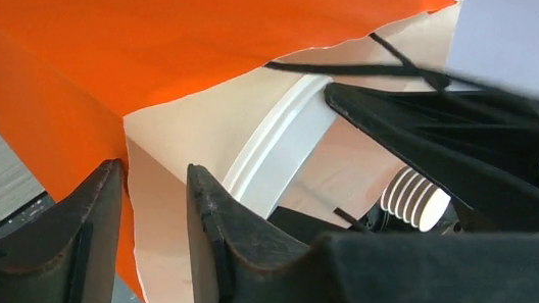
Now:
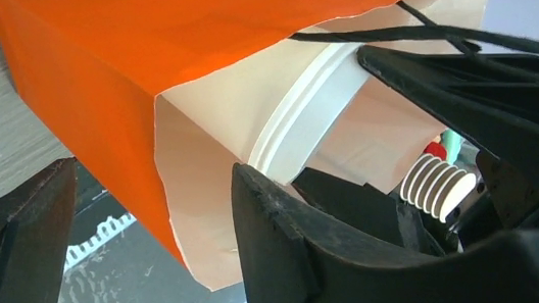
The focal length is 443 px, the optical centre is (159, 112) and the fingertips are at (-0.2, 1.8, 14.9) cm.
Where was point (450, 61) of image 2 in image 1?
[420, 99]
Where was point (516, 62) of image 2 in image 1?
[487, 100]
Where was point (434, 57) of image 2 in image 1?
[403, 95]
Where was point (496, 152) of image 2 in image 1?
[468, 202]
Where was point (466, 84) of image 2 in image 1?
[435, 125]
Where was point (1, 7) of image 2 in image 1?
out of view
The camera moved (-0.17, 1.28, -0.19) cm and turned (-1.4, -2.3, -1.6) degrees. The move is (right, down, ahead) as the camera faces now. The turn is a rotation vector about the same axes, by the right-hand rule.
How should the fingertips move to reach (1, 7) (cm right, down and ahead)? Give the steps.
In image 1: out of view, so can't triangulate
Estimated depth: about 31.9 cm
Right of the camera = (x - centre x) * depth / focal length = (1 - 159) * 31.9 / 443 = -11.4 cm
Down from the camera = (y - centre y) * depth / focal length = (7 - 112) * 31.9 / 443 = -7.6 cm
Offset = (right, down, depth) - fingertips = (-11.4, -7.6, 31.9) - (-0.2, 1.8, 14.9) = (-11.2, -9.4, 17.0) cm
Between the fingers? no
